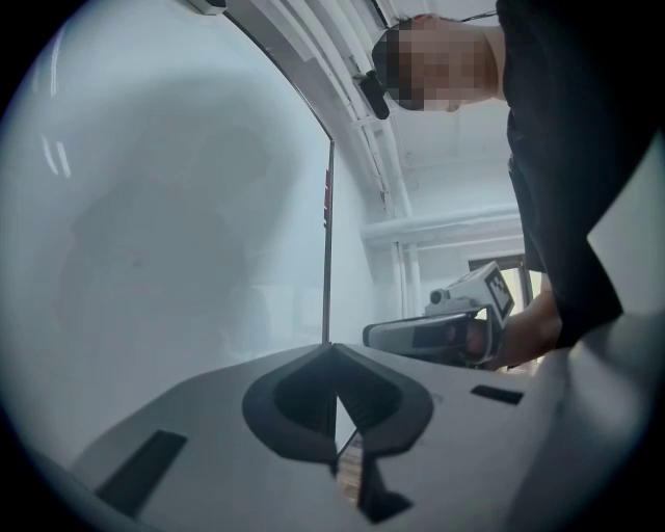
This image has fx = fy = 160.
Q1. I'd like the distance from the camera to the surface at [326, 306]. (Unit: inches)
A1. About 11.5 inches

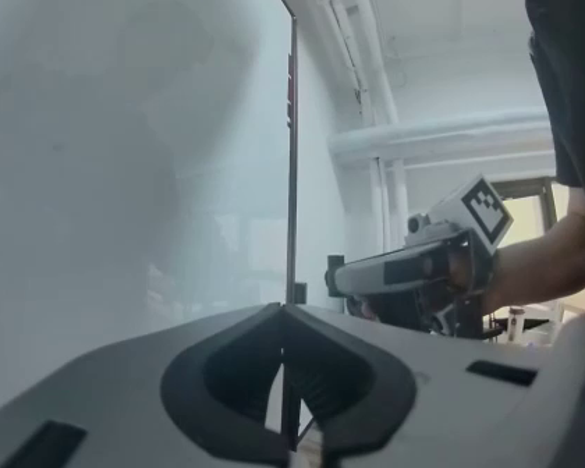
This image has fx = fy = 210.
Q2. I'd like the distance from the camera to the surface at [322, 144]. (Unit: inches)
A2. About 57.9 inches

